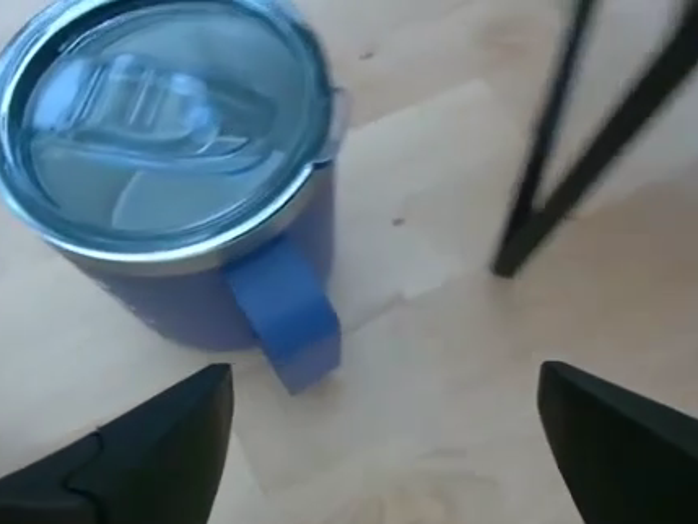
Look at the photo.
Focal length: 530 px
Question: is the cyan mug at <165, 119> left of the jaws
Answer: Yep

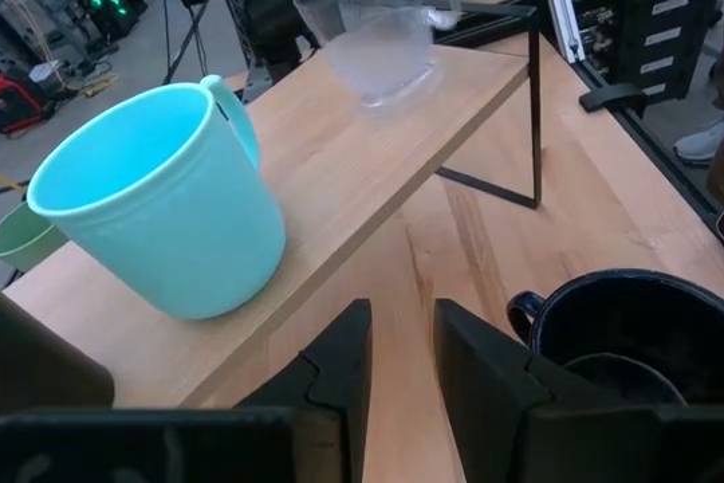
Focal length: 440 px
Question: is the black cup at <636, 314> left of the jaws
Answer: Nope

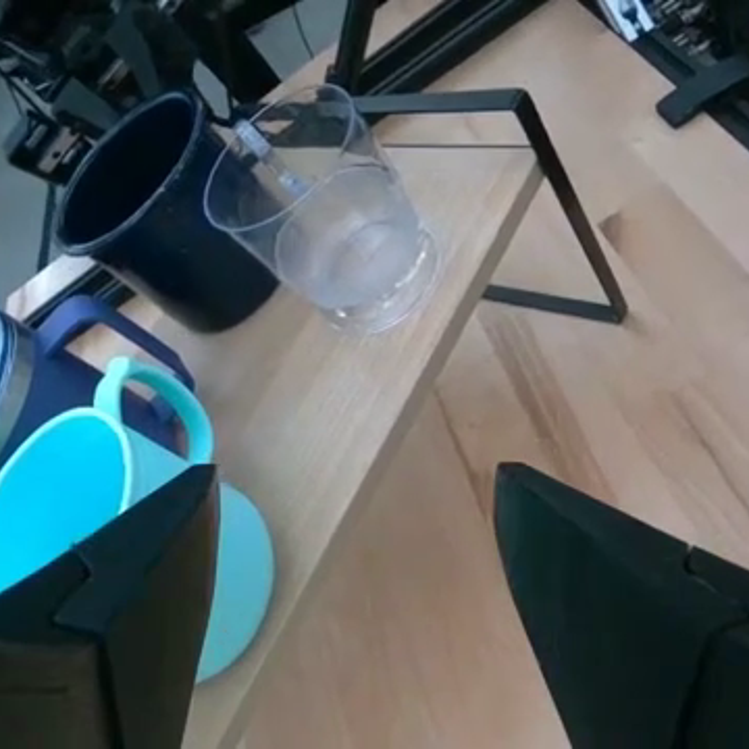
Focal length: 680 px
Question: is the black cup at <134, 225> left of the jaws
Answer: Yep

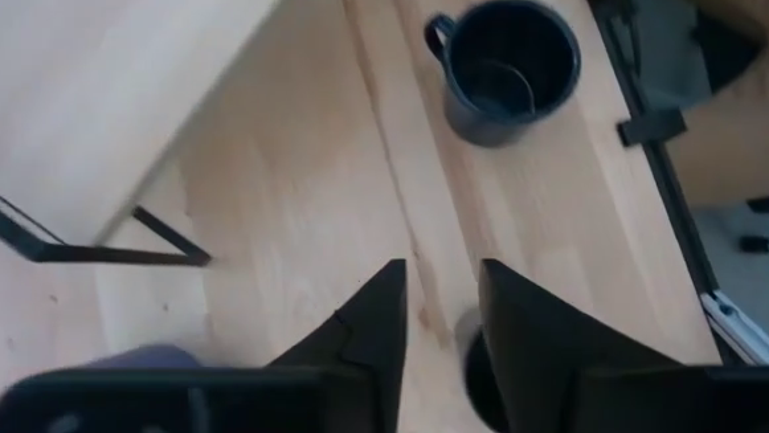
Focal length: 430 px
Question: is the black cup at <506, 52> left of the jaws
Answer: Nope

